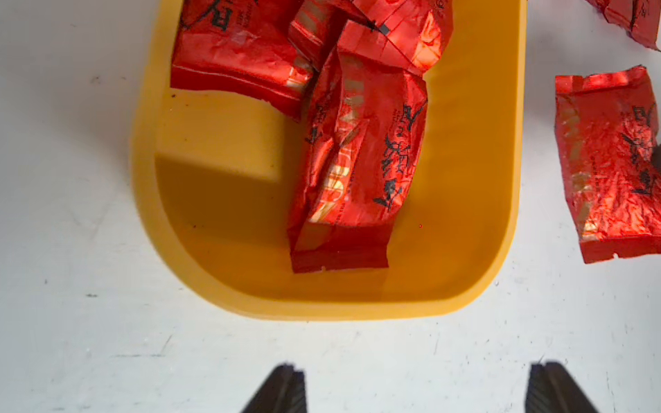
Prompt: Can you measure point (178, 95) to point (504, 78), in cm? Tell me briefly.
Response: The distance from point (178, 95) to point (504, 78) is 14.7 cm.

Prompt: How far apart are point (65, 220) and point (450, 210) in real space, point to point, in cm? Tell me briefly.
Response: Point (65, 220) and point (450, 210) sit about 15.9 cm from each other.

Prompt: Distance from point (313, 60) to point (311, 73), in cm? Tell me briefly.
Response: The direct distance between point (311, 73) and point (313, 60) works out to 0.7 cm.

